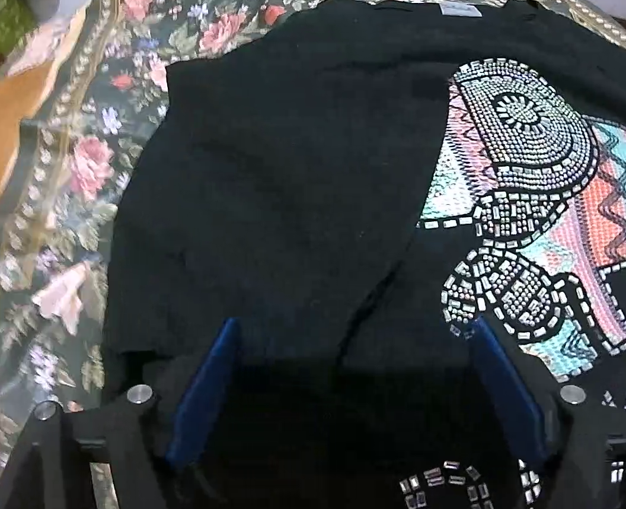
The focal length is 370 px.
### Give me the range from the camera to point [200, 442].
The depth of point [200, 442] is 74 mm.

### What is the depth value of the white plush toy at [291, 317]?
I can't tell, because I don't see any white plush toy.

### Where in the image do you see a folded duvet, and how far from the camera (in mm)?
I can't find the folded duvet in this picture.

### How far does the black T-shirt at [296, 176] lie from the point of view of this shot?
The camera sees the black T-shirt at [296, 176] at a depth of 137 mm.

